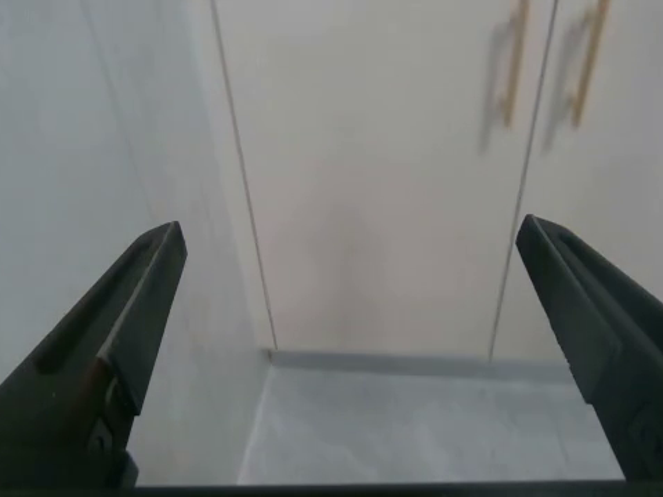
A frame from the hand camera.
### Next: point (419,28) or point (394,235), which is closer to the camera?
point (419,28)

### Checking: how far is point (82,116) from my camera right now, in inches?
15.0

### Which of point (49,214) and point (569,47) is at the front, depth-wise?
point (49,214)

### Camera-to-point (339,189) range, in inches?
25.2

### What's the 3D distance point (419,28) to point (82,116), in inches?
14.7

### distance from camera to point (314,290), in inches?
29.4

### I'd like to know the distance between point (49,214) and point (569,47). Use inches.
22.3

